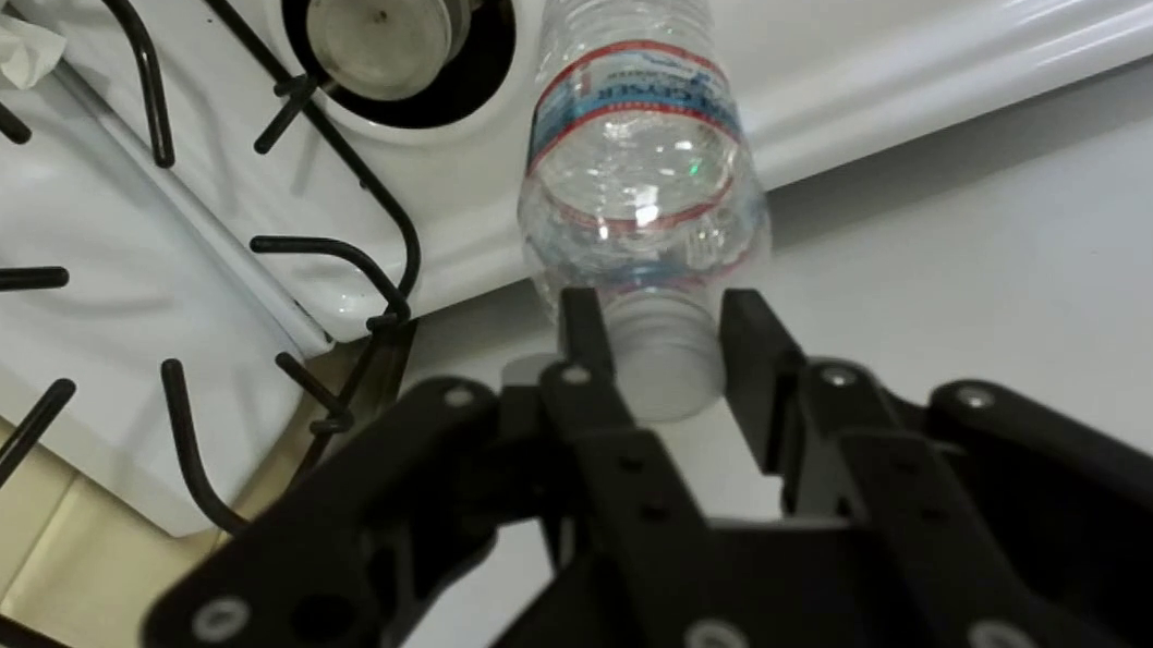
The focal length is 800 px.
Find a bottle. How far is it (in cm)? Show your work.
Pixel: (643, 203)
Opposite edges: (517, 217), (746, 150)
Size in pixels = √((746 - 517)² + (217 - 150)²) = 239 px
Physical size ≈ 6.0 cm
Depth = focal length × physical size / size in pixels = 800 × 6.0 / 239 = 20.1 cm
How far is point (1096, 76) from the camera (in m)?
0.35
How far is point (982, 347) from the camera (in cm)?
31.8
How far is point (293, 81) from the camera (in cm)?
35.2
